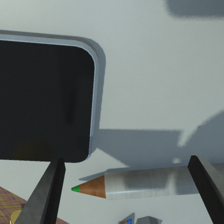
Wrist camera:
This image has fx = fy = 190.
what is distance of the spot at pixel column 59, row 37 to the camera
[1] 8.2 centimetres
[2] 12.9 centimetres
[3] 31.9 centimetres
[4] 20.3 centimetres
1
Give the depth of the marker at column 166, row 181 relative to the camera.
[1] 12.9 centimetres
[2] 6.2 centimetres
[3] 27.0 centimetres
1
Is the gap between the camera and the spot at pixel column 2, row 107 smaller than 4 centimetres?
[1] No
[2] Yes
1
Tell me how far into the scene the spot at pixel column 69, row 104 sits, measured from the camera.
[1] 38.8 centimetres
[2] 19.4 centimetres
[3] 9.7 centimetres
3
